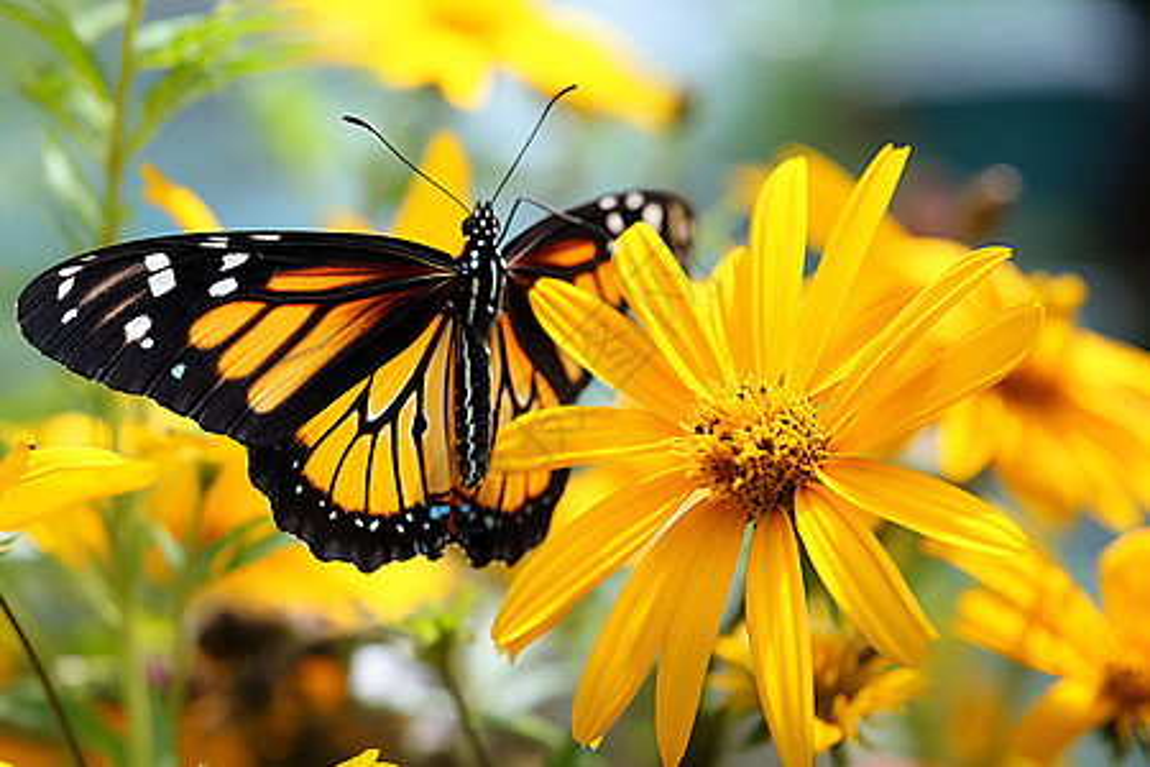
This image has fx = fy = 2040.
What is the distance between the yellow petal at (637,625) and the butterfly wing at (238,320), measured point to point? Round it.
Answer:
Roughly 0.06 meters
Range to the butterfly wing at (238,320)? Round it.
Answer:
Roughly 0.23 meters
The flower disc florets at (752,443): more than 0.1 meters from the lens or not?
Answer:
Yep
Quick check: how far is the flower disc florets at (752,443) from the sunlit petal at (842,267)? Round it.
Answer:
Roughly 0.02 meters
Can you tell how far the yellow petal at (637,625) is from the camera? Round it.
Answer:
Roughly 0.20 meters
